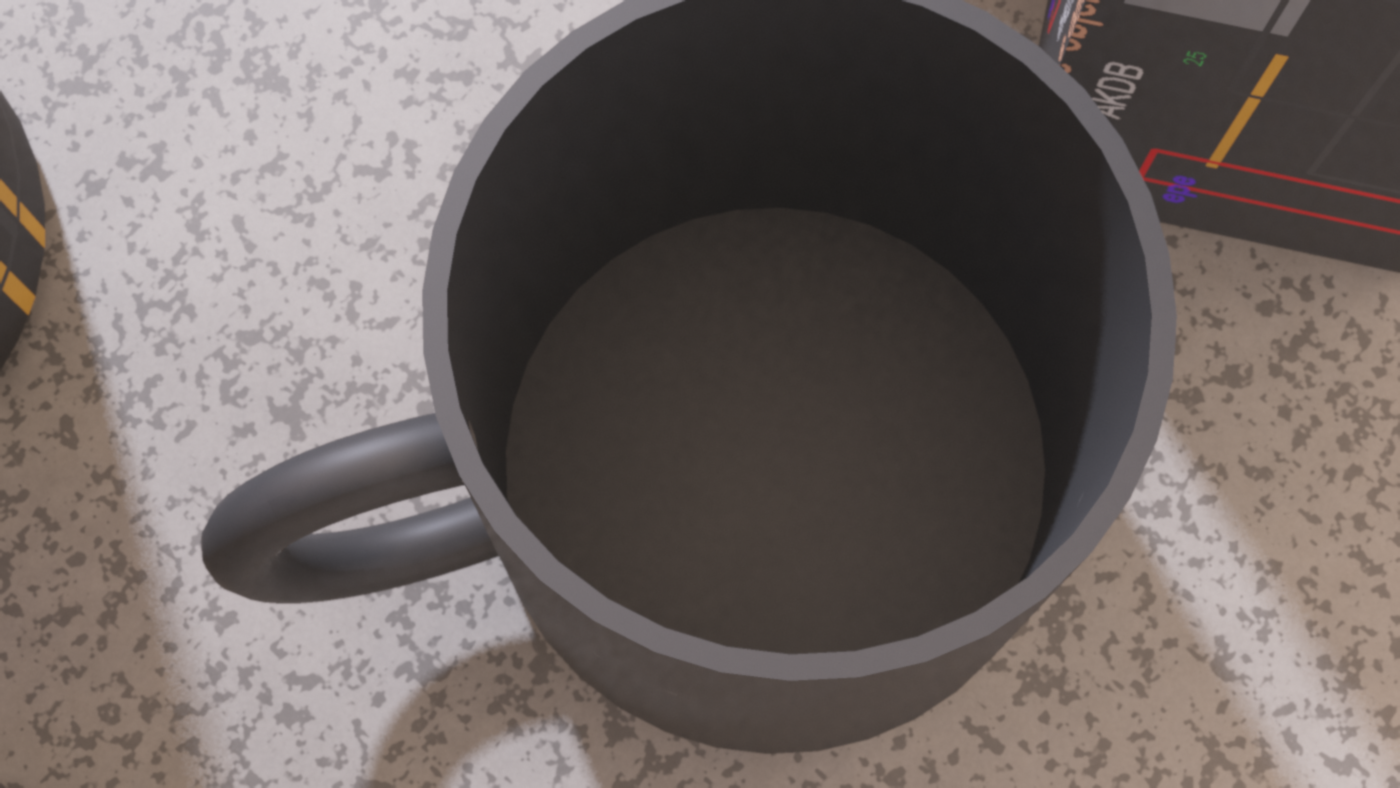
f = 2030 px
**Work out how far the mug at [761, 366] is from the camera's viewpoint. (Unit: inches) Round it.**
13 in

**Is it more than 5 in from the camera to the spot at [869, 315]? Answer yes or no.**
Yes

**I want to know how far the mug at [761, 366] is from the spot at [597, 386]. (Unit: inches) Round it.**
1 in

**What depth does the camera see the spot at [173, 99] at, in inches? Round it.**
13 in

